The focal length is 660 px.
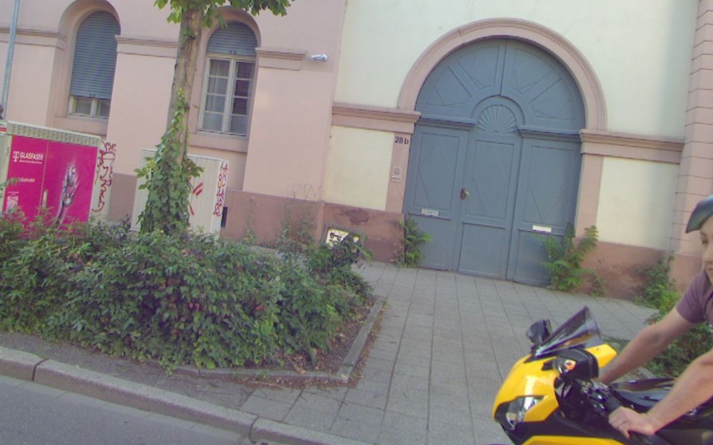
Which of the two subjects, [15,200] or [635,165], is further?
[635,165]

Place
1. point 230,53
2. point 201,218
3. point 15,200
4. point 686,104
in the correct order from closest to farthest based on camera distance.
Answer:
point 15,200, point 201,218, point 686,104, point 230,53

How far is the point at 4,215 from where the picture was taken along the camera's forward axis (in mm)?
5356

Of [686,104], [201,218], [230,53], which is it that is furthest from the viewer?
[230,53]

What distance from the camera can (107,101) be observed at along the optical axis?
12016 mm

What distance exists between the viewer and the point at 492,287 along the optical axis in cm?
1043

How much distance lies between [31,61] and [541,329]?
32.3 ft

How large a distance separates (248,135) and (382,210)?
266 cm

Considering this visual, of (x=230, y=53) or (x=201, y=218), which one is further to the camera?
(x=230, y=53)

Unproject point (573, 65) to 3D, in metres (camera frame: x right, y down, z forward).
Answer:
(3.47, -2.46, 10.87)

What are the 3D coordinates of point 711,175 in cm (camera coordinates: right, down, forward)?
(522, -70, 1032)

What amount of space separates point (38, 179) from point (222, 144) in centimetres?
517

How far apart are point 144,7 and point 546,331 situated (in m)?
8.39

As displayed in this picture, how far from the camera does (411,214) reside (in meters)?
11.5

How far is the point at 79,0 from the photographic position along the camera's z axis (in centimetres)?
1148

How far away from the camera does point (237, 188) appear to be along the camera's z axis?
37.6ft

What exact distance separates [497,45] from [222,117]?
4995 millimetres

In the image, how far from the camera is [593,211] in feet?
35.8

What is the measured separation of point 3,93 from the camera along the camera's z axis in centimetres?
1160

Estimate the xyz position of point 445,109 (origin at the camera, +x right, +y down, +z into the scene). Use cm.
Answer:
(150, -187, 1138)

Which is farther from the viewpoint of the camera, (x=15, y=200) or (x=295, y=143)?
(x=295, y=143)

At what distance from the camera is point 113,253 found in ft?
20.2

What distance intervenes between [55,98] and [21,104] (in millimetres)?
636
